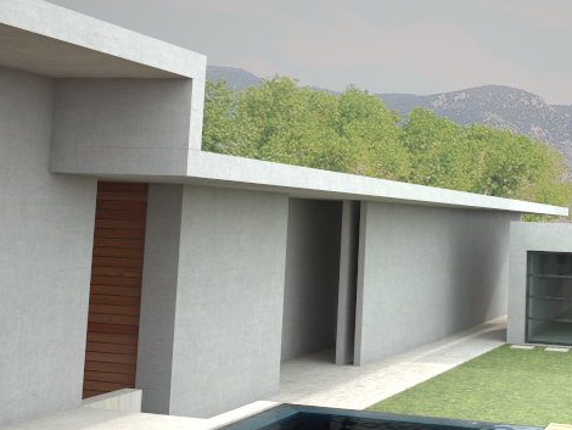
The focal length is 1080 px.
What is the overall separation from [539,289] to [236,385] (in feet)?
37.9

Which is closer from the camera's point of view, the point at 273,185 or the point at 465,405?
the point at 273,185

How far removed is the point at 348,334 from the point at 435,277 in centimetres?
484

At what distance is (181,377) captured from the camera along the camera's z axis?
13596 millimetres

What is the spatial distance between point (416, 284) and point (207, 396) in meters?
9.64

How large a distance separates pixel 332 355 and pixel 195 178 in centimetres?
1103

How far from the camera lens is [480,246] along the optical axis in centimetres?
2871

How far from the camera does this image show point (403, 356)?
21.5 m

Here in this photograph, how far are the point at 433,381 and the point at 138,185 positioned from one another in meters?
6.89

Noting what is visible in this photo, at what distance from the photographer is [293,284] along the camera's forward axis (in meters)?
20.6

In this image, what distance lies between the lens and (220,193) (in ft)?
46.9

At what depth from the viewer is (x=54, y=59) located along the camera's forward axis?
941 centimetres

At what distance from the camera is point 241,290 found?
592 inches

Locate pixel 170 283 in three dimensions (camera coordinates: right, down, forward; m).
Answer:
(-1.36, 0.80, 13.38)

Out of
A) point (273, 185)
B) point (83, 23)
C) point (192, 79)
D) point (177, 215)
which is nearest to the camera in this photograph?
point (83, 23)

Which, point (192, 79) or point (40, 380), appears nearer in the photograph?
point (192, 79)

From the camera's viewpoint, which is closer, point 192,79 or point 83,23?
point 83,23

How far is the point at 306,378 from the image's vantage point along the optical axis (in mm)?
18131

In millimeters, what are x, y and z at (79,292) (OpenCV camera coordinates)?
(-2081, 773, 11467)

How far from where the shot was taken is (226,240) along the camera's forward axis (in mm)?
14531

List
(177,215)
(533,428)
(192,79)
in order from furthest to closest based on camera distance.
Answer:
(177,215) > (533,428) > (192,79)

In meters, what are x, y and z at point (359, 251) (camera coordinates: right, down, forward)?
(1.36, 0.67, 19.86)

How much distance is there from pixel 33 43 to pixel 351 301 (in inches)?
492
